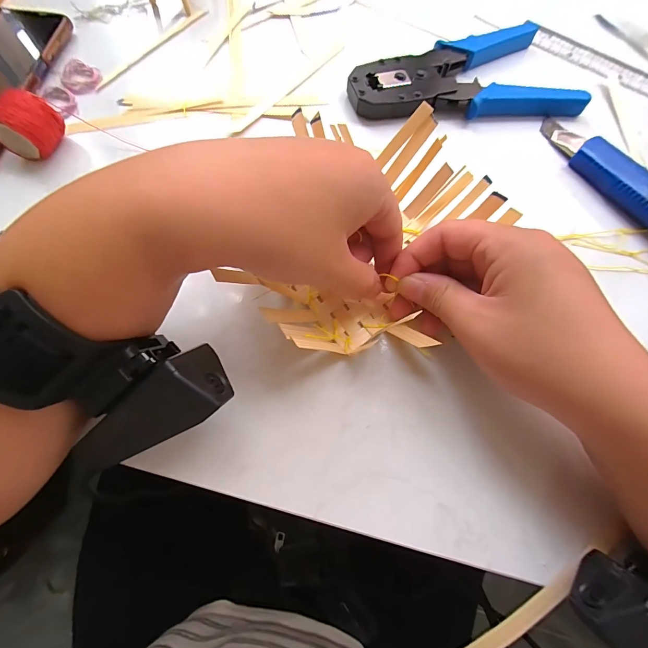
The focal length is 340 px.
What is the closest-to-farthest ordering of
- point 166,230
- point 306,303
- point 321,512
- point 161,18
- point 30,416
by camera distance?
point 166,230, point 30,416, point 321,512, point 306,303, point 161,18

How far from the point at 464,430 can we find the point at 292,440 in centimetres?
9.9

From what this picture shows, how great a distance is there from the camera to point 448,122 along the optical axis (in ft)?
0.924

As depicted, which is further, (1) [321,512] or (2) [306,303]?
(2) [306,303]

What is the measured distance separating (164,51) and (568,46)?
0.370 metres

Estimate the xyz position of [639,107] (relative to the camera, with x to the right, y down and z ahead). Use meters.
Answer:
(0.274, -0.188, 0.296)

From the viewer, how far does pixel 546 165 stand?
278 millimetres

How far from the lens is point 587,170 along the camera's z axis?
26.1 cm

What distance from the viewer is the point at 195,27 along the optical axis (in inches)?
12.16

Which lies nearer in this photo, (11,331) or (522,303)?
(11,331)

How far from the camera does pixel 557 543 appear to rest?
179mm

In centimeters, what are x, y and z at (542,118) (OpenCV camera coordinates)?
(18.6, -17.4, 28.9)

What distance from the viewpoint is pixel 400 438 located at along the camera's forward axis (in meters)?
0.192

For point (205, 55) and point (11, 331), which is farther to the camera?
point (205, 55)

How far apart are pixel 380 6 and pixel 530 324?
1.192 ft

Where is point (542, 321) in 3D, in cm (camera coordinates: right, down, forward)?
(9.1, -0.1, 14.1)

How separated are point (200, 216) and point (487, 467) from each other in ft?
0.636

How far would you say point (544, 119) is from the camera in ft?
0.947

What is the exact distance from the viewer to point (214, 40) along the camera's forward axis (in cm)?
30.3

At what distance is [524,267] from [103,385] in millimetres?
191

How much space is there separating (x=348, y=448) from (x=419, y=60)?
1.027 feet

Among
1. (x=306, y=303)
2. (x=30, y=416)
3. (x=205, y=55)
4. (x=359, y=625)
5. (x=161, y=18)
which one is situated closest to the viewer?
(x=30, y=416)

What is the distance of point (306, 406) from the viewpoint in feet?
0.645
